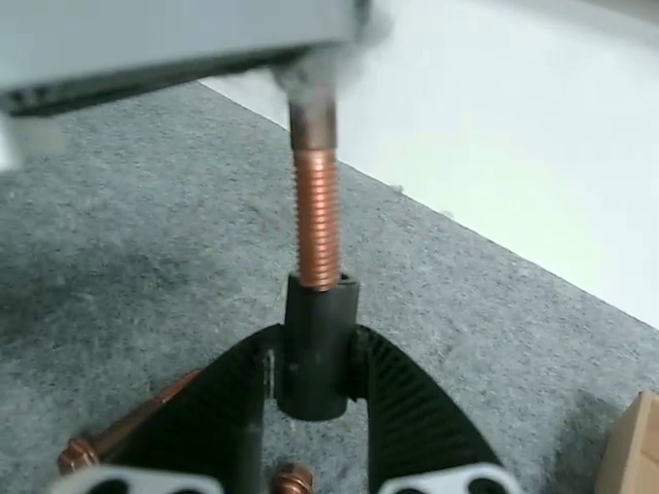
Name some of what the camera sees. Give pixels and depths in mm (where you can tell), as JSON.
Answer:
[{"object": "black sleeve", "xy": [316, 344], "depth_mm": 122}, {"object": "loose bolt", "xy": [118, 432]}]

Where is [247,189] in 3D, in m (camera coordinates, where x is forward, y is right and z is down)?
(0.427, -0.086, -0.053)

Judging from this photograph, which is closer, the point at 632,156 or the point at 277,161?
the point at 632,156

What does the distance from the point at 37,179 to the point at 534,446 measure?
39.2 cm

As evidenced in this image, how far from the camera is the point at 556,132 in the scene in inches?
15.94

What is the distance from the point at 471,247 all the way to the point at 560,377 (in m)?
0.153

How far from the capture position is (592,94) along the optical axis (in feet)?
1.251

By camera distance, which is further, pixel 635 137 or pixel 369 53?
pixel 369 53

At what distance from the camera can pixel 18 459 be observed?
0.626 feet

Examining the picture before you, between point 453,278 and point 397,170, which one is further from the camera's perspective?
point 397,170

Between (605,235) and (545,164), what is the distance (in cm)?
8.2

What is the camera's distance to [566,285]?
43.2 centimetres

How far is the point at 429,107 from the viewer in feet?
1.506

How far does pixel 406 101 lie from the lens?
1.543ft

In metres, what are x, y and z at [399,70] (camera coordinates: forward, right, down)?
(0.464, 0.057, -0.176)

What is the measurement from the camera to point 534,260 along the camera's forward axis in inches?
17.83

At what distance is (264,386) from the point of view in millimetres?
110

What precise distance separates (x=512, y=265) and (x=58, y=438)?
0.376 m
